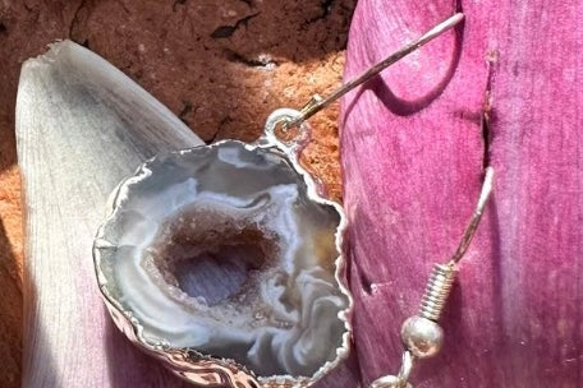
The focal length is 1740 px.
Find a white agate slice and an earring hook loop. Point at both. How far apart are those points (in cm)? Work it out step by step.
White agate slice: pixel (228, 266), depth ~ 13.0 cm
Earring hook loop: pixel (372, 70), depth ~ 12.8 cm
Gap in the image plane ~ 1.8 cm
Depth gap = 13.0 - 12.8 = 0.2 cm
Distance = sqrt(gap in the image plane**2 + depth gap**2) = sqrt(1.8**2 + 0.2**2) = 1.8 cm
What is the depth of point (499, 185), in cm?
12.3
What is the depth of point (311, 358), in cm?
12.5
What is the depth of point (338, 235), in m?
0.126
